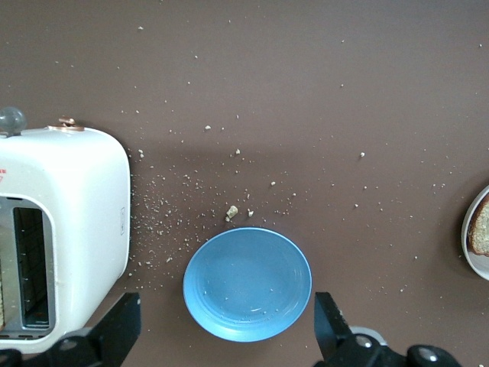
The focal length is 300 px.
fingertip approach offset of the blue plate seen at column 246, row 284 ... 12 in
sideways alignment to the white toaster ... left 6 in
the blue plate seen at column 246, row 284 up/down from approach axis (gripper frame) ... down 5 in
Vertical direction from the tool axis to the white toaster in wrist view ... up
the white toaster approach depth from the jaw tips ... 4 in
